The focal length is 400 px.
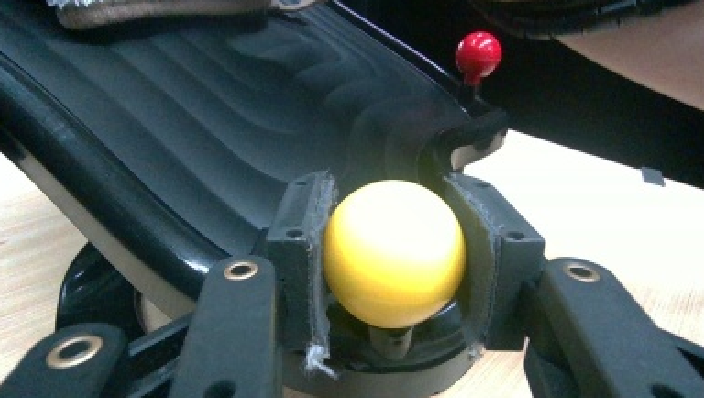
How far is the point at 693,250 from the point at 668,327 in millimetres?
122

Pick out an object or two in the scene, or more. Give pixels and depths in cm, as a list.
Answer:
- yellow knob (395, 252): 8.0 cm

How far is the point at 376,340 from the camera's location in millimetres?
99

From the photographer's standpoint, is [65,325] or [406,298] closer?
[406,298]

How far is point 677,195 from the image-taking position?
428 millimetres

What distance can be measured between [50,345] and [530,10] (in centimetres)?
19.1

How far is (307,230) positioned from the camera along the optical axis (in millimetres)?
77

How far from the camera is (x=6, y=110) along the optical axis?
4.48 inches

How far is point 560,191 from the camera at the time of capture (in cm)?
41.8

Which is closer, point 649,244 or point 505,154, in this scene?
point 649,244

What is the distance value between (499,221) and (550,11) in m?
0.126

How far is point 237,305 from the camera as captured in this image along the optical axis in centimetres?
6.4

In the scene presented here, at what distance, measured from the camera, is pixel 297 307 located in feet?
0.253

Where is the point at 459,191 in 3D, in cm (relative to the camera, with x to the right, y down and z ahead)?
(2.6, -0.2, 9.6)

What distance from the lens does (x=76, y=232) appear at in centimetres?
30.7

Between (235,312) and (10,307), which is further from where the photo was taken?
(10,307)

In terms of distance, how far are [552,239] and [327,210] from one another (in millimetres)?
305

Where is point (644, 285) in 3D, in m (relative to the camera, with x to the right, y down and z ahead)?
(0.217, 0.064, 0.295)
